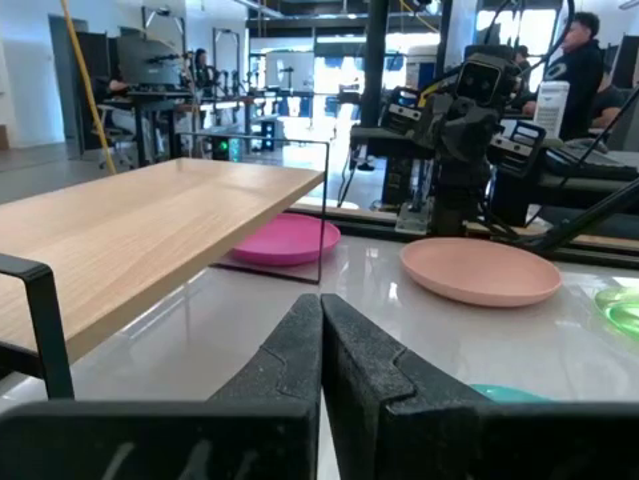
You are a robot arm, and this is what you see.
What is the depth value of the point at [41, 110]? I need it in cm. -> Approximately 501.9 cm.
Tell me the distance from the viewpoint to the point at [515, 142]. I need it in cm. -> Approximately 53.3 cm.
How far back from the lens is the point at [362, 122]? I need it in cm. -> Approximately 110.2 cm.
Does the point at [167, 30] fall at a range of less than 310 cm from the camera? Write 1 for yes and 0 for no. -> 0
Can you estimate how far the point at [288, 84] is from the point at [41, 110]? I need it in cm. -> Approximately 318.8 cm.
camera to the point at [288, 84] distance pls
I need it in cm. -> Approximately 431.6 cm.
